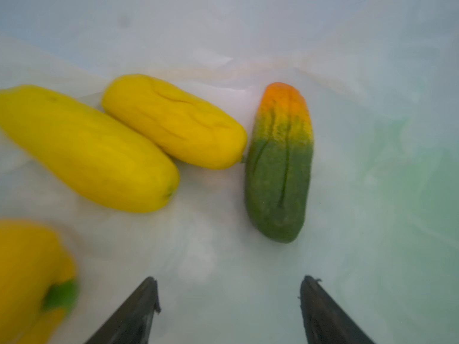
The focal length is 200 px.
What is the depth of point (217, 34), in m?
0.264
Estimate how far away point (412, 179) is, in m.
0.216
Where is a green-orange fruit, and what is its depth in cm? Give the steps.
Position in the image: (278, 166)
Edge pixels: (269, 238), (287, 84)
Size in the image = √((287 - 269)² + (238 - 84)²) = 155 px
Physical size ≈ 13.3 cm
Distance from the camera = focal length · physical size / size in the image = 200 · 13.3 / 155 = 17.2 cm
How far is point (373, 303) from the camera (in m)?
0.160
